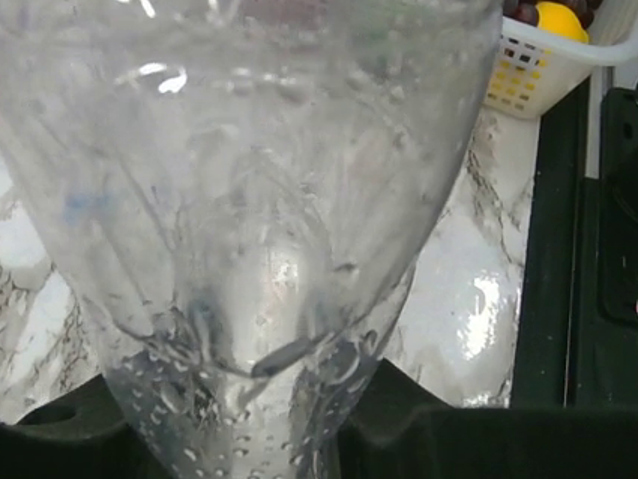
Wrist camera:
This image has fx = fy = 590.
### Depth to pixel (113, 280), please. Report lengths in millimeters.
I'd estimate 53 millimeters.

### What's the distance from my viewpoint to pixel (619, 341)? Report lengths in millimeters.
Close to 377 millimeters.

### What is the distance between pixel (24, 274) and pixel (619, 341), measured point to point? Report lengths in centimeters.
About 38.7 centimeters apart.

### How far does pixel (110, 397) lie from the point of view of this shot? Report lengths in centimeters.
The depth is 8.1 centimeters.

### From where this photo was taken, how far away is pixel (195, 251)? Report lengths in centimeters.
The camera is 5.1 centimeters from pixel (195, 251).

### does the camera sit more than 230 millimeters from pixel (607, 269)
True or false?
true

